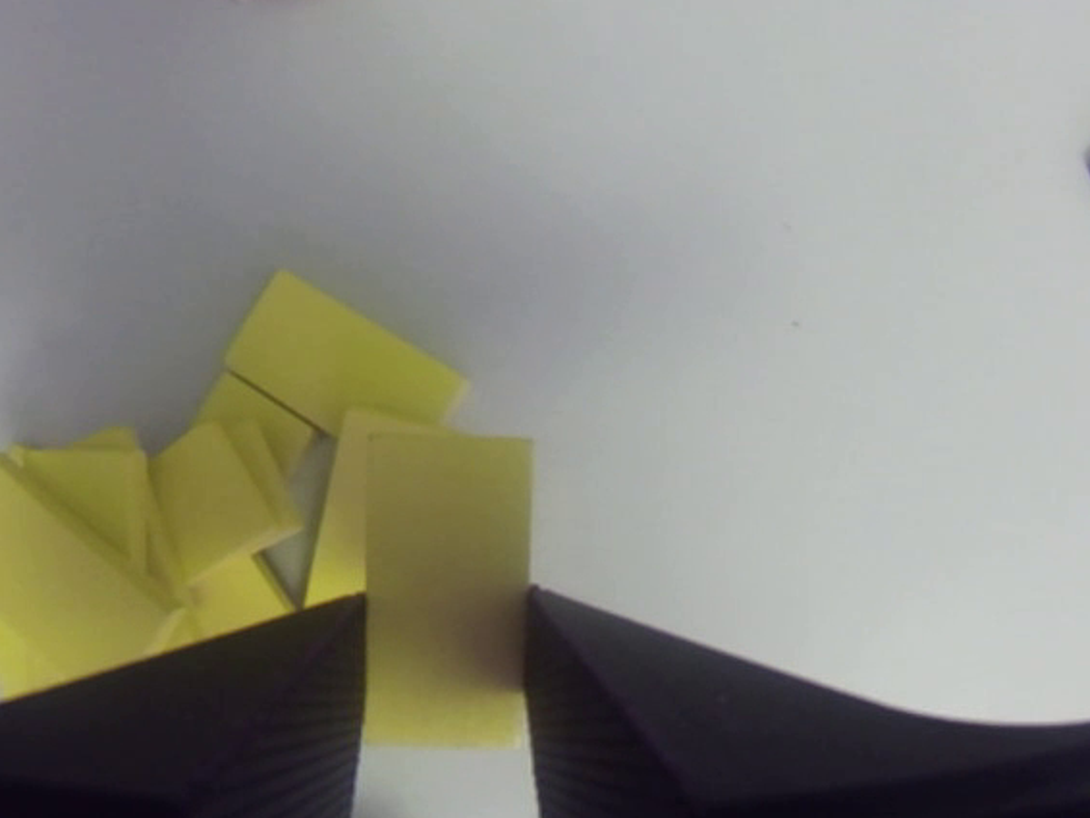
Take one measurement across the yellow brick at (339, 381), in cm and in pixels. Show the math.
True size ≈ 2.1 cm
Endpoints: (314, 424), (374, 324)
Size in the image = sqrt((374 - 314)^2 + (424 - 324)^2) = 117 px
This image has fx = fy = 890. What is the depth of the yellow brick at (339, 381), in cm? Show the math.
Depth = focal length * true size / size in the image = 890 * 2.1 / 117 = 16.0 cm
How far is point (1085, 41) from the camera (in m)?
0.155
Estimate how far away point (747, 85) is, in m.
0.162
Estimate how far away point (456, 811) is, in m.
0.151
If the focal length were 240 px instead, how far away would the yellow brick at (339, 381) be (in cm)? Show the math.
Depth = focal length * true size / size in the image = 240 * 2.1 / 117 = 4.3 cm
